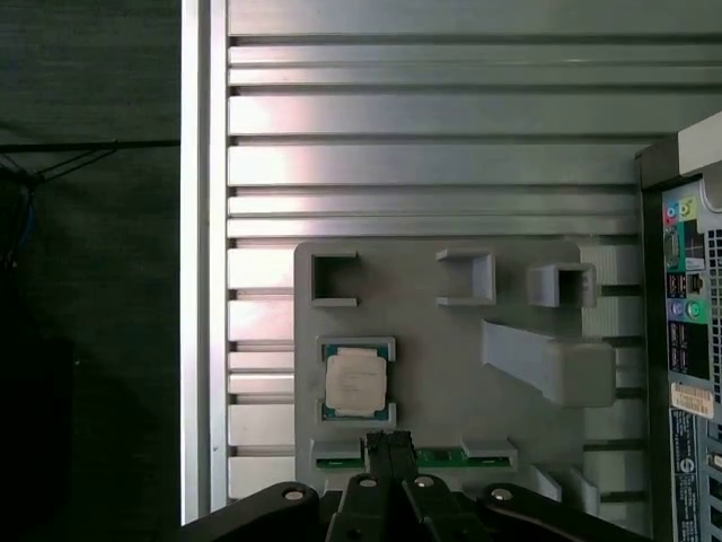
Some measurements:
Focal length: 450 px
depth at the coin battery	Not in frame
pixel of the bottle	Not in this picture
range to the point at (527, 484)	13.0 in
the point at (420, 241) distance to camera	13.7 in
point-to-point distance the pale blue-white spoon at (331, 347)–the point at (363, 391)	Not in frame
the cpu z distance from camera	12.6 in
